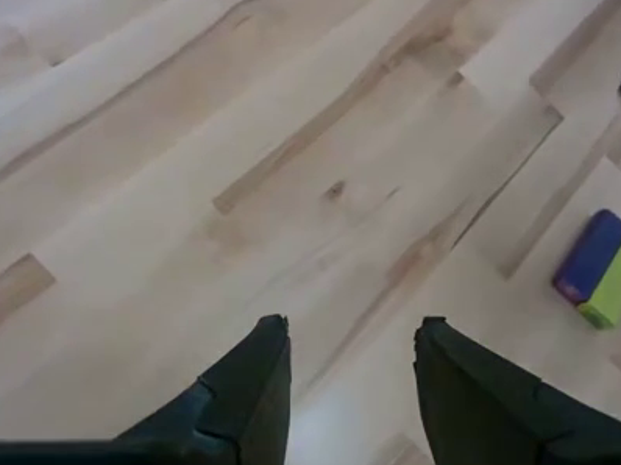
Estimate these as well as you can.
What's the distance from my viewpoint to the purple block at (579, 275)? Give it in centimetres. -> 35.0 centimetres
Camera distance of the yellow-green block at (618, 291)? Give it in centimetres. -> 35.3 centimetres
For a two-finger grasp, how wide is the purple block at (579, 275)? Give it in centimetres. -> 2.8 centimetres
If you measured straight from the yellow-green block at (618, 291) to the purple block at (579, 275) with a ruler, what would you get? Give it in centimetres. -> 3.2 centimetres
